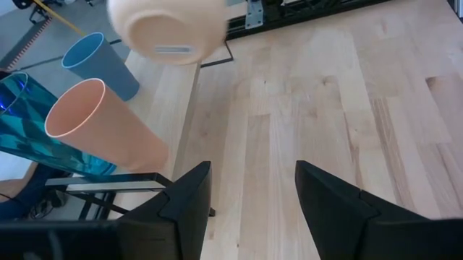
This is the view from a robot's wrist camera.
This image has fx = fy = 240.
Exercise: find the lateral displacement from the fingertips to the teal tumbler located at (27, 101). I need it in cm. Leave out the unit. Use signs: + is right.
-23.4

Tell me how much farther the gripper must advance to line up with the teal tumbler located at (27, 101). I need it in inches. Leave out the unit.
5.9

